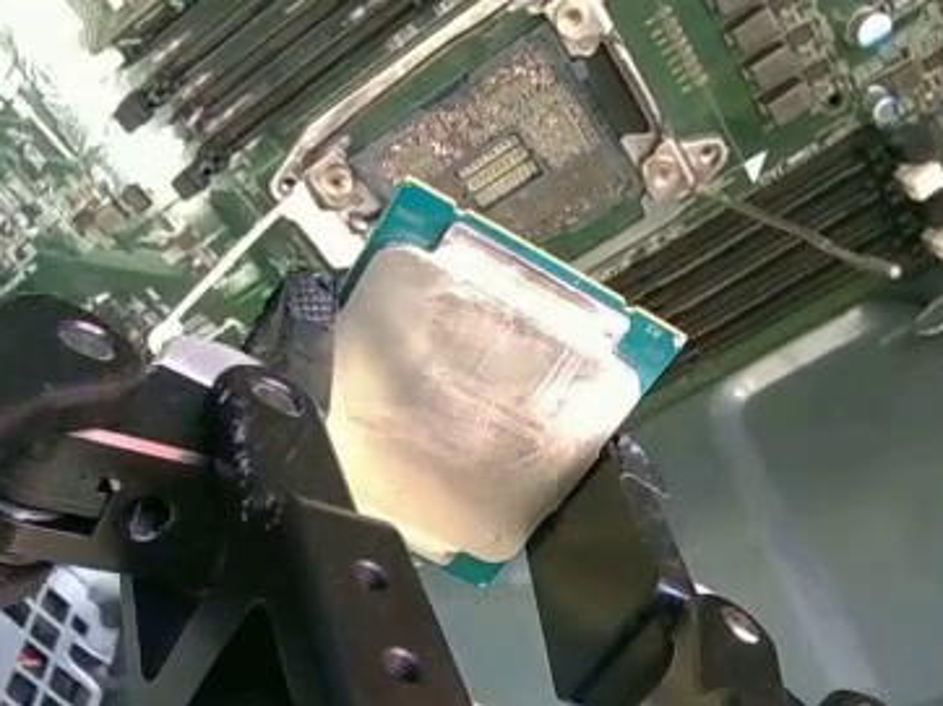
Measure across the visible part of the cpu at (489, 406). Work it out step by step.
True size ≈ 4.2 cm
Opposite edges: (336, 315), (587, 465)
Size in pixels = √((587 − 336)² + (465 − 315)²) = 292 px
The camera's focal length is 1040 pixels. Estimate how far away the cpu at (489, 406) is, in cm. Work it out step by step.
Depth = focal length × true size / size in pixels = 1040 × 4.2 / 292 = 15.0 cm
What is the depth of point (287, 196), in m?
0.27
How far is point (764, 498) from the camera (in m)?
0.27
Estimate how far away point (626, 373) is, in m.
0.14
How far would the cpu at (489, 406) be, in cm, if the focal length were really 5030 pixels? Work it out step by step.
Depth = focal length × true size / size in pixels = 5030 × 4.2 / 292 = 72.3 cm
